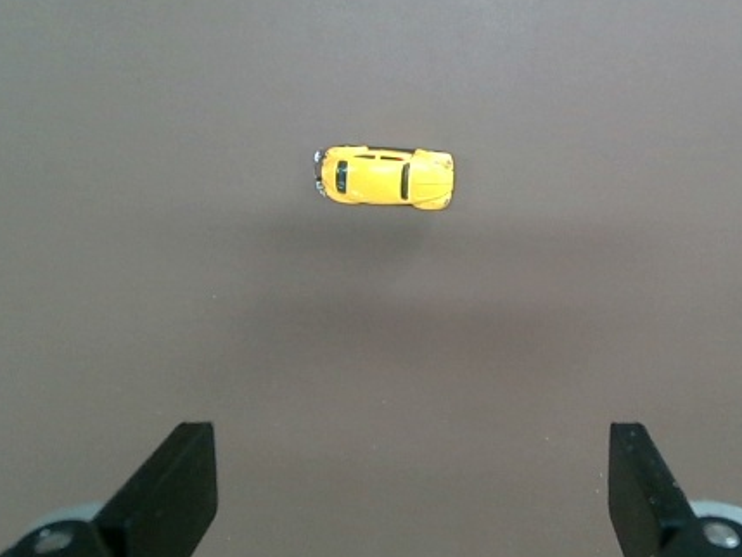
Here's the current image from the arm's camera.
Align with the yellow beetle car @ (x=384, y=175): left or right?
Left for the yellow beetle car @ (x=384, y=175).
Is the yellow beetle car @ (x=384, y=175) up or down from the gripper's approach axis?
Move the gripper up.
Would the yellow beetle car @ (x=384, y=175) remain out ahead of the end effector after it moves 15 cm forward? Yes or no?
Yes.
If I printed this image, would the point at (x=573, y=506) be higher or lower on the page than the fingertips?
The point at (x=573, y=506) is lower in the image.
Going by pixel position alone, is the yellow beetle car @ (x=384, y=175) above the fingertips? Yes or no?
Yes.
